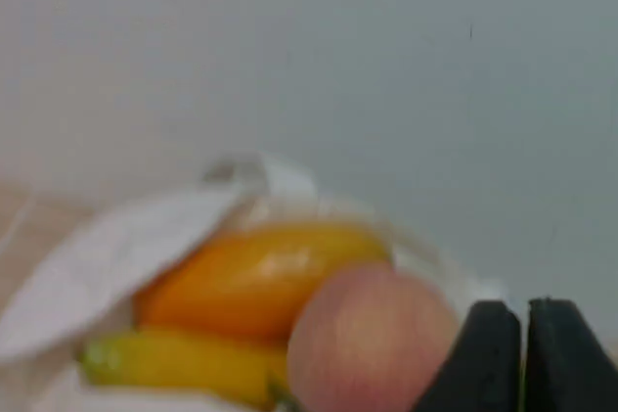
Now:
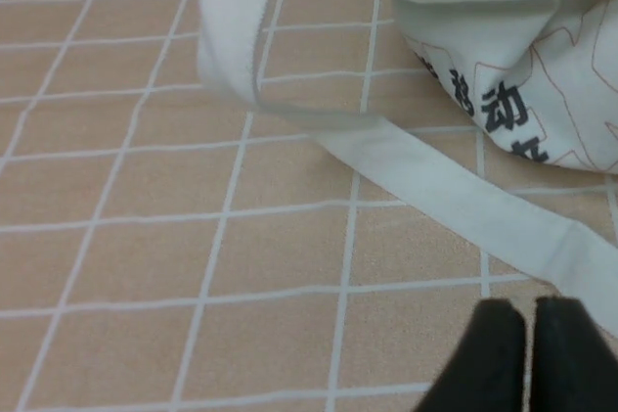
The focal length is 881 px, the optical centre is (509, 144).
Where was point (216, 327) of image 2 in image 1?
out of view
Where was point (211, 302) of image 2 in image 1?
out of view
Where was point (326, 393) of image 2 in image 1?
out of view
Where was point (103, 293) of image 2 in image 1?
out of view
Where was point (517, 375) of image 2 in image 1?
on the gripper
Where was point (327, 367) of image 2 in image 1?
out of view
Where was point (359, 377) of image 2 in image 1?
out of view
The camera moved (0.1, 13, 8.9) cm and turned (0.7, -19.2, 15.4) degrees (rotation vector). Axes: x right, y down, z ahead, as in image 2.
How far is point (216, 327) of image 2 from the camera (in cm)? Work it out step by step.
Match in image 1: out of view, so can't triangulate
Depth ≈ 28.3 cm
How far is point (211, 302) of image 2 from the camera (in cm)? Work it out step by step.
Match in image 1: out of view, so can't triangulate
Depth ≈ 29.0 cm
